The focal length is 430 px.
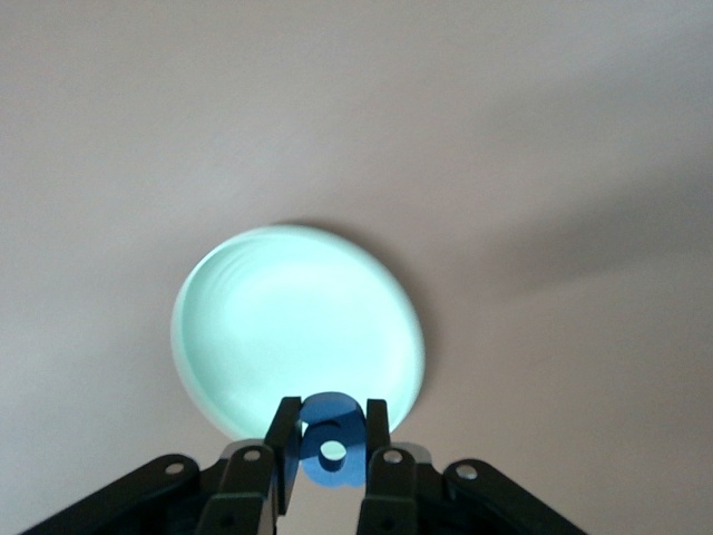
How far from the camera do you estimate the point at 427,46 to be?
0.277m

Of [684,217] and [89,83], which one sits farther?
[89,83]

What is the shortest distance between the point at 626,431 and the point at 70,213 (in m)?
0.488

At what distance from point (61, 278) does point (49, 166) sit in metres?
0.100

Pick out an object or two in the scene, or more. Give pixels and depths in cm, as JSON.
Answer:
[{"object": "green plate", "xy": [296, 323], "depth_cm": 35.0}]

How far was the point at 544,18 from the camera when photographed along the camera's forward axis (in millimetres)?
260

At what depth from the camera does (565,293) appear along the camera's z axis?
12.09 inches

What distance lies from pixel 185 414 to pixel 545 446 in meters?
0.323

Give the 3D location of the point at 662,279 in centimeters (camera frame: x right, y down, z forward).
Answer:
(20.6, 0.5, 29.2)

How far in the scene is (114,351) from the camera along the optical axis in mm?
404

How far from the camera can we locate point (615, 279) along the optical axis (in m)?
0.298

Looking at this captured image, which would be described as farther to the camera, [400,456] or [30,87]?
[30,87]

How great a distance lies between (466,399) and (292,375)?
0.476 feet

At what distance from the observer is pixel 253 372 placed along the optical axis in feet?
1.224

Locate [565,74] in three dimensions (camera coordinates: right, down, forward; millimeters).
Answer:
(128, -123, 267)

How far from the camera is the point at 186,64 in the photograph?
31.0cm

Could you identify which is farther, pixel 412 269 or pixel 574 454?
pixel 574 454

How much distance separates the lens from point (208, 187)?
0.336m
